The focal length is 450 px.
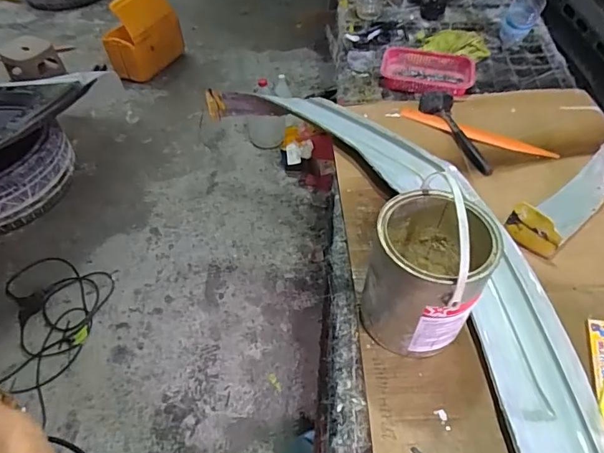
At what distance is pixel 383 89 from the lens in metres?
1.18

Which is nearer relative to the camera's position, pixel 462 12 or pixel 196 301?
pixel 462 12

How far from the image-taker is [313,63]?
8.386 ft

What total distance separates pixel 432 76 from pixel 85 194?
59.38 inches

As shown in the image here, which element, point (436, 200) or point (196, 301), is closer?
point (436, 200)

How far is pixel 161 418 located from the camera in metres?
1.36

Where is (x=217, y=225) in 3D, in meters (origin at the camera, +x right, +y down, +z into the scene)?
(-0.336, -0.003, 1.810)

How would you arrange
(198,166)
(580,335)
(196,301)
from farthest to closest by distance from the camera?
(198,166)
(196,301)
(580,335)

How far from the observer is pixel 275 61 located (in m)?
2.54

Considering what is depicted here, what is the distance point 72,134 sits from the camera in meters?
2.14

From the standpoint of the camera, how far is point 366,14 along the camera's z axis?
1383 millimetres

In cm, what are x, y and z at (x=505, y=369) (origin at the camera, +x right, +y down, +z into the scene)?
(29.6, 20.8, 66.5)

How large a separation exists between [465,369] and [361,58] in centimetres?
84.0

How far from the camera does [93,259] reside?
174.6cm

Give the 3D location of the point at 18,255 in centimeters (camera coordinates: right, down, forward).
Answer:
(-114.0, 11.7, 182.1)

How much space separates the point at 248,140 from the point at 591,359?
1732 mm

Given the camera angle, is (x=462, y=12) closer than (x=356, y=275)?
No

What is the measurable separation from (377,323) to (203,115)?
1.82 meters

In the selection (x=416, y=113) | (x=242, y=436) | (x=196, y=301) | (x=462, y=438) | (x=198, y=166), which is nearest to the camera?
(x=462, y=438)

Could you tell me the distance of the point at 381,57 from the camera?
121.3 centimetres

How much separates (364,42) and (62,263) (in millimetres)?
1364

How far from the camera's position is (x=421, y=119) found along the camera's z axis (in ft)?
3.54

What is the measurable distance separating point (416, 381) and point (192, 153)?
1668 millimetres
